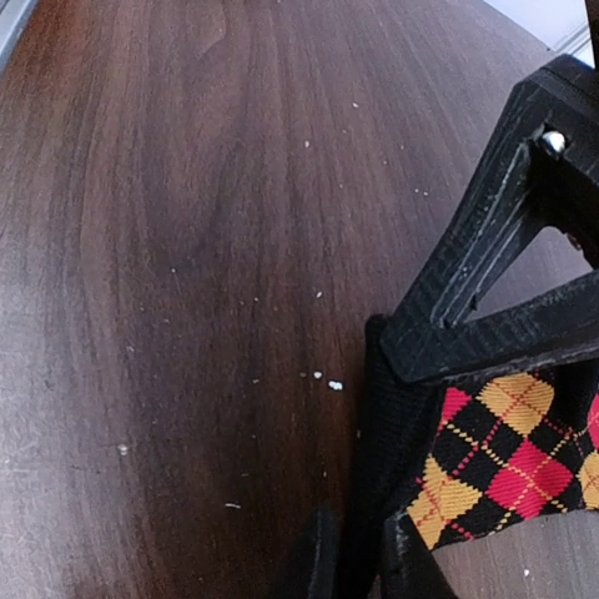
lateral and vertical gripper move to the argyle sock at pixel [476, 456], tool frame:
Right 4.6cm, then down 3.0cm
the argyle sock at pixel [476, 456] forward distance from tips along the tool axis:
5.1cm
